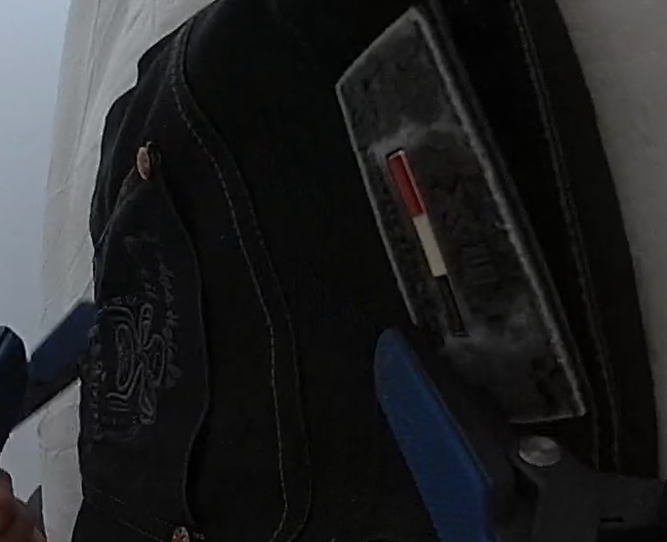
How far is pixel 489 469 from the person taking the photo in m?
0.081

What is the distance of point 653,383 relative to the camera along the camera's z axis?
3.56 inches

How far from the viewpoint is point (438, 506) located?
0.289 ft

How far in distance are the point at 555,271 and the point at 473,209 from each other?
1.8 centimetres

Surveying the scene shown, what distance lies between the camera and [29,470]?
102.8 centimetres

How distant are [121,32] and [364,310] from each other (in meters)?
0.323

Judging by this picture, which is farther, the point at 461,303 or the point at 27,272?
the point at 27,272

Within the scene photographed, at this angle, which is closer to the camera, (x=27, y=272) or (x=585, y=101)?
(x=585, y=101)

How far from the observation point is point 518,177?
10.1 centimetres

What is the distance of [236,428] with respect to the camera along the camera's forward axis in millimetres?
156

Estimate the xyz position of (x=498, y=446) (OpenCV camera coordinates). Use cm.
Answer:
(2.6, 2.7, 8.6)

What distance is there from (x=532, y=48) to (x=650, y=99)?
24 mm

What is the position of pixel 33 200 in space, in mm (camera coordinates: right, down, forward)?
(-630, -137, 1149)

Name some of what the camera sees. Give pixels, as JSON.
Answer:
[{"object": "embroidered back pocket", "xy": [139, 354]}]

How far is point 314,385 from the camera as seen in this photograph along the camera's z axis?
14.2cm

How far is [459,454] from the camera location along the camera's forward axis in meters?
0.086

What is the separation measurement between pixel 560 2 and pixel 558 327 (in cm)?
6.4
